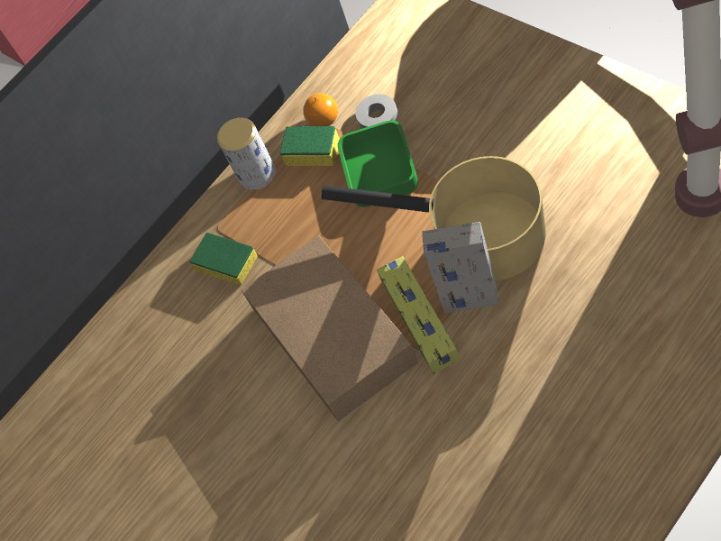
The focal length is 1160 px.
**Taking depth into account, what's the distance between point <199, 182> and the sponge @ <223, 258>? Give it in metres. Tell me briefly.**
About 0.50 m, straight-line.

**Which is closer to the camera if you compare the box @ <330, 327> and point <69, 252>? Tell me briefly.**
The box @ <330, 327>, it seems.

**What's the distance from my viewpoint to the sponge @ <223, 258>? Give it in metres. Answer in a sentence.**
Its depth is about 1.87 m.

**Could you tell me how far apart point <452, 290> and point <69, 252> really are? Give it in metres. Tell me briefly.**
Best guess: 0.80 m.

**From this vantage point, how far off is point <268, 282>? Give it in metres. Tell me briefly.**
Maybe 1.79 m.

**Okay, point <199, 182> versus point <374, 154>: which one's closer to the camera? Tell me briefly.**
point <374, 154>

